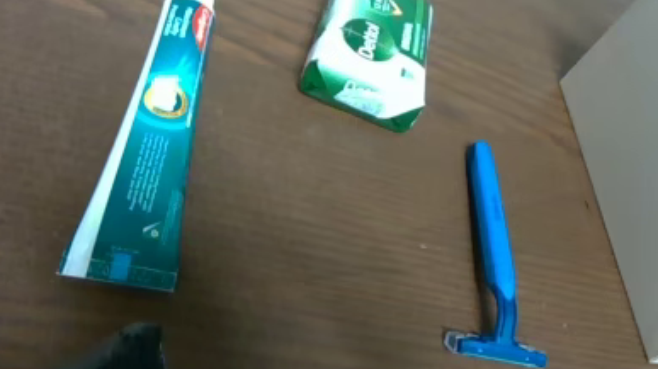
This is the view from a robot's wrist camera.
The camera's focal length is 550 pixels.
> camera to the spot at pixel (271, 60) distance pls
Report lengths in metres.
about 0.274 m
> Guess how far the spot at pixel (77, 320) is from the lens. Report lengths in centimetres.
about 18.5 cm
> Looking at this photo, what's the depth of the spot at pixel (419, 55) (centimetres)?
about 27.1 cm
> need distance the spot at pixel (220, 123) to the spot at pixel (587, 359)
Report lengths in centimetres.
about 19.3 cm
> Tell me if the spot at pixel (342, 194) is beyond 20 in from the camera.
no
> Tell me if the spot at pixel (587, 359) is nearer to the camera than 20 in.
yes
